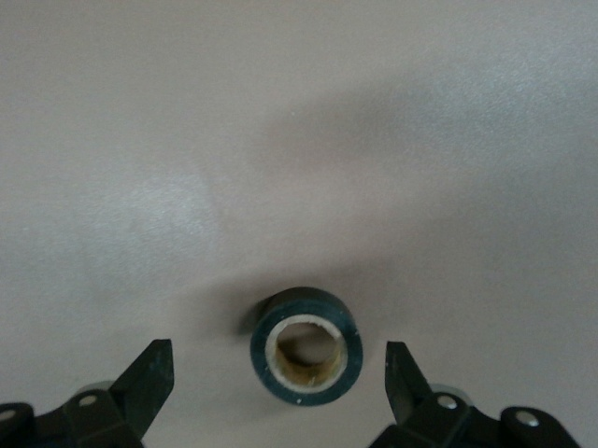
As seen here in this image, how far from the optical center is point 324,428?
177mm

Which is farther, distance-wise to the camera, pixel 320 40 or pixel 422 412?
pixel 320 40

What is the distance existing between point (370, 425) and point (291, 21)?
19.1cm

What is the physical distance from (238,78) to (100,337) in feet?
0.447

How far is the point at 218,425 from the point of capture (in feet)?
0.579

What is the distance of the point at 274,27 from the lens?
15.4 centimetres

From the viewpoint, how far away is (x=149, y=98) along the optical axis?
0.516 ft

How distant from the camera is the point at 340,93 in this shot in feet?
0.517

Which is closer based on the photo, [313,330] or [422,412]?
[422,412]

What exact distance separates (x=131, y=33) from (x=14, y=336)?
0.151 m

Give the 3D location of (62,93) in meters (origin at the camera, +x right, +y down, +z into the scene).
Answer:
(-0.105, -0.059, 0.158)

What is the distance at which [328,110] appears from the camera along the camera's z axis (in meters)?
0.159

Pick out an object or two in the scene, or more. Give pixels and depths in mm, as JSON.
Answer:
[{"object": "black tape roll", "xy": [306, 346], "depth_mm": 177}]

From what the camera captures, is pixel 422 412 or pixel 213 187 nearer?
pixel 422 412

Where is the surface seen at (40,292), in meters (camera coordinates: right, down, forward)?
(-0.123, 0.030, 0.168)

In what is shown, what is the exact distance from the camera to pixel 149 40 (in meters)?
0.154

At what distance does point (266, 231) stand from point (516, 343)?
130mm

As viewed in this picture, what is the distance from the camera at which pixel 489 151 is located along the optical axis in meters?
0.160
